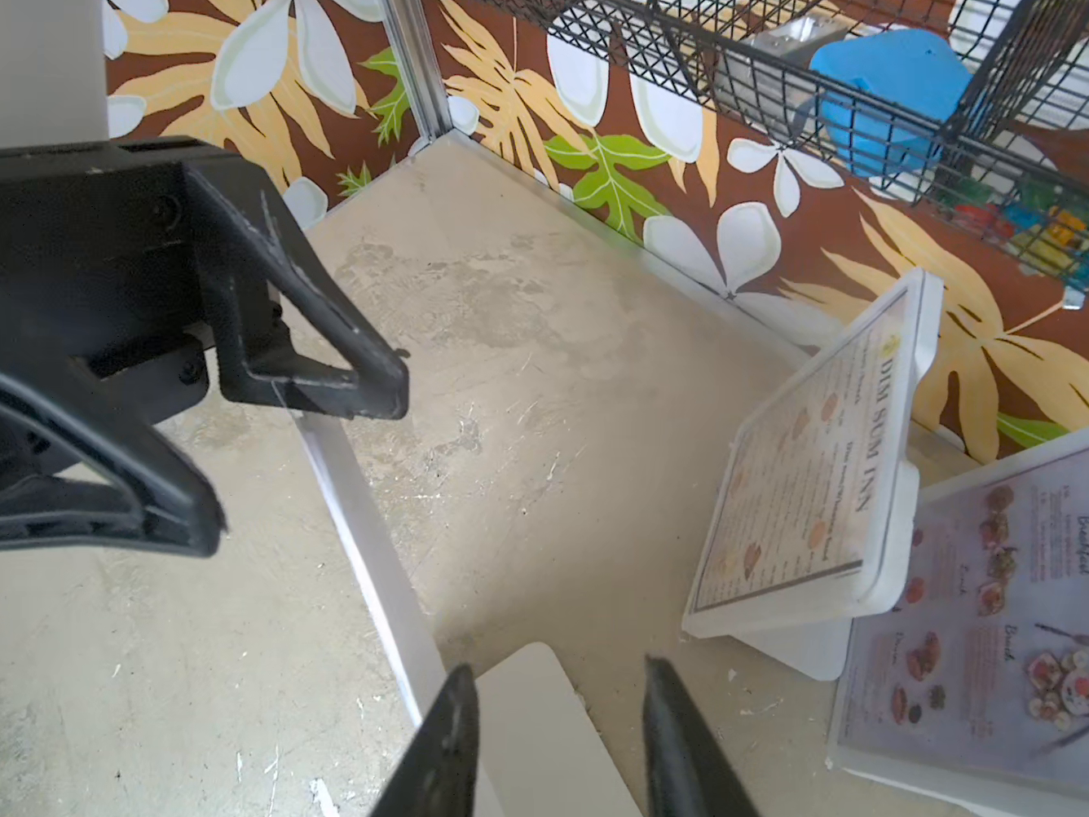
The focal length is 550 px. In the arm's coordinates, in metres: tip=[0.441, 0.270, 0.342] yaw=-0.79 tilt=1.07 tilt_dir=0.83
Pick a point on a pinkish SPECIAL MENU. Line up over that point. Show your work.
Pinkish SPECIAL MENU: at (1029, 668)
Going straight down, the gripper lands at: (601, 761)
Gap right in the picture: about 0.197 m
Gap up in the picture: about 0.030 m
Picture right, in the arm's axes = (cos(yaw), sin(yaw)) = (cos(-0.79), sin(-0.79)) = (0.704, -0.710)
Picture up, in the arm's axes = (-sin(yaw), cos(yaw)) = (0.710, 0.704)
Move = gap right * picture right + gap up * picture up = 0.197 * (0.704, -0.710) + 0.030 * (0.710, 0.704) = (0.160, -0.119) m
Goal = tip + move = (0.441, 0.270) + (0.160, -0.119) = (0.601, 0.151) m
Distance to move = sqrt(0.160^2 + (-0.119)^2) = 0.199 m
Lined up already (within 0.02 m)? 0.199 >= 0.02, so no
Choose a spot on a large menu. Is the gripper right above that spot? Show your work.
Large menu: at (806, 484)
Going straight down, the gripper lands at: (601, 761)
Gap right in the picture: about 0.118 m
Gap up in the picture: about 0.114 m
Picture right, in the arm's axes = (cos(yaw), sin(yaw)) = (cos(-0.79), sin(-0.79)) = (0.704, -0.710)
Picture up, in the arm's axes = (-sin(yaw), cos(yaw)) = (0.710, 0.704)
Move = gap right * picture right + gap up * picture up = 0.118 * (0.704, -0.710) + 0.114 * (0.710, 0.704) = (0.164, -0.004) m
Goal = tip + move = (0.441, 0.270) + (0.164, -0.004) = (0.605, 0.266) m
Distance to move = sqrt(0.164^2 + (-0.004)^2) = 0.164 m
Lined up (within 0.02 m)? 0.164 >= 0.02, so no
